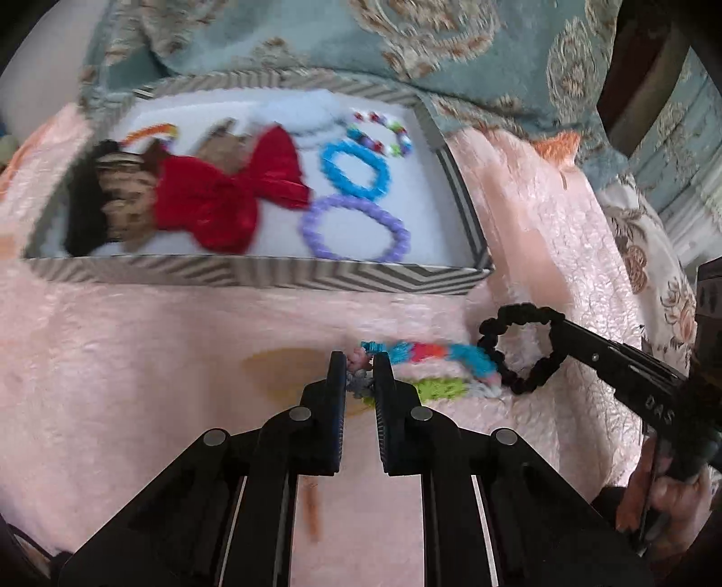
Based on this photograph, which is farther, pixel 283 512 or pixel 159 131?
pixel 159 131

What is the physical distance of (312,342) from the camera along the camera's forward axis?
0.147 meters

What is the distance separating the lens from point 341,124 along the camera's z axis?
21.0 centimetres

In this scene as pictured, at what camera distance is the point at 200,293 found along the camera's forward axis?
142mm

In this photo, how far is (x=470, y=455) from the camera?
6.0cm

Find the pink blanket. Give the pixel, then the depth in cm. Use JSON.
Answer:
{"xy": [136, 361], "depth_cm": 11.4}

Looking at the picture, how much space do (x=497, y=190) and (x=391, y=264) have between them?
0.162 metres

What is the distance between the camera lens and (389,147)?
9.13 inches

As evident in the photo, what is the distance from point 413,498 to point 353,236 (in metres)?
0.162

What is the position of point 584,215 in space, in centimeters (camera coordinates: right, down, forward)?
(33.3, -11.8, 29.6)

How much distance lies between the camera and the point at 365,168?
0.213 meters

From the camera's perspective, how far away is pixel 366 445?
0.417ft

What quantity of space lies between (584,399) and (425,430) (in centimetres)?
20.3

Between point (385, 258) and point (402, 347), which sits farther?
point (385, 258)

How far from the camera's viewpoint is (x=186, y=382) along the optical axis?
0.120m

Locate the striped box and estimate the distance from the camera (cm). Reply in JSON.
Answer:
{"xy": [271, 273], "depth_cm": 13.4}

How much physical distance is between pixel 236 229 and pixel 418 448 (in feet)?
0.485

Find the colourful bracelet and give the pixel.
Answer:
[429, 361]

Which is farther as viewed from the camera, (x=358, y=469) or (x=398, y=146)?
(x=398, y=146)

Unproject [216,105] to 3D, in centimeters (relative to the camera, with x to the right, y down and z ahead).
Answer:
(-14.9, -20.1, 21.6)
